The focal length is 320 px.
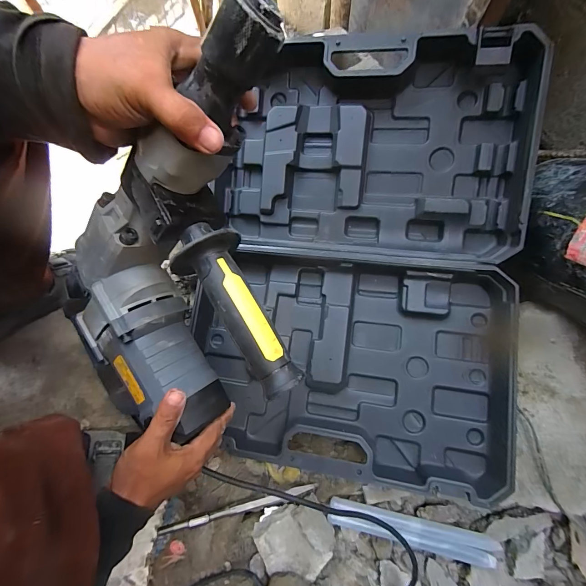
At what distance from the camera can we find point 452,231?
56.3 cm

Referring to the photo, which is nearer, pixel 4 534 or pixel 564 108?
pixel 4 534

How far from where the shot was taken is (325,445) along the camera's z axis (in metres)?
0.617

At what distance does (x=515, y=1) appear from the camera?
64.8 centimetres

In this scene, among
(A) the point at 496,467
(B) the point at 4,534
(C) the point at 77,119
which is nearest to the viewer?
(B) the point at 4,534

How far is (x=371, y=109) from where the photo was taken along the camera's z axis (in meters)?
0.591

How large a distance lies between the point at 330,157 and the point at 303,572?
744 millimetres

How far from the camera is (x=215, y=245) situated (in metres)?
0.264

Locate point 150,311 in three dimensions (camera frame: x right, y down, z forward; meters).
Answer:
(-0.152, 0.020, 0.345)

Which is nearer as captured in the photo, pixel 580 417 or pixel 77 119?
pixel 77 119

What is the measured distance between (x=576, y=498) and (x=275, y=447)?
1.703 feet

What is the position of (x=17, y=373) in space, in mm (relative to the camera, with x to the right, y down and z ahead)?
(-443, 129, 518)

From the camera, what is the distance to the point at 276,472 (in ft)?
2.077

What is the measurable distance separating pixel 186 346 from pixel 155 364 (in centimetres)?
4.0

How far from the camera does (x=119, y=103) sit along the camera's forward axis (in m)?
0.209

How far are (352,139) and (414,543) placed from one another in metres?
0.721

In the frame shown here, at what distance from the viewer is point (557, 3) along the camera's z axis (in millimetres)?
595

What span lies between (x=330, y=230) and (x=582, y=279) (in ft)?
1.302

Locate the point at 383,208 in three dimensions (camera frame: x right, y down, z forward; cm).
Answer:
(16.6, -15.5, 59.1)

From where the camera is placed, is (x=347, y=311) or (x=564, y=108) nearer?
(x=347, y=311)

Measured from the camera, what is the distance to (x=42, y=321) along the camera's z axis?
558 millimetres

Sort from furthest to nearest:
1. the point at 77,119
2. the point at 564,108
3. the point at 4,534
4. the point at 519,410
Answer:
the point at 564,108
the point at 519,410
the point at 77,119
the point at 4,534

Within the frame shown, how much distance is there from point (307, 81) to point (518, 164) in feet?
1.294
